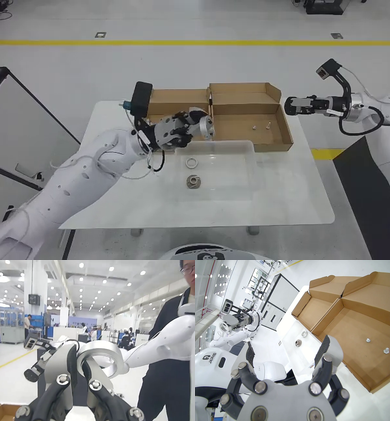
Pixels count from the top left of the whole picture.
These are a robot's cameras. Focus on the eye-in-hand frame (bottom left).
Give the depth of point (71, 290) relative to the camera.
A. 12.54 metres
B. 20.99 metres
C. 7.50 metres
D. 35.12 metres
C
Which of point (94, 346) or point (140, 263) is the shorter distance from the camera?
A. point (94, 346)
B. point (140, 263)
A
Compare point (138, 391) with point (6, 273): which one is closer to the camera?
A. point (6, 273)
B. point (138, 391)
B
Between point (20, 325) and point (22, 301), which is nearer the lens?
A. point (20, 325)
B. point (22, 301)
A
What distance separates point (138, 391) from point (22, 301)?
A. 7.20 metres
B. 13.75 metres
A
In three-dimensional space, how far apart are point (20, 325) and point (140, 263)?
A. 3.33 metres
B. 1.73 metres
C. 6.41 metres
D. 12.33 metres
C
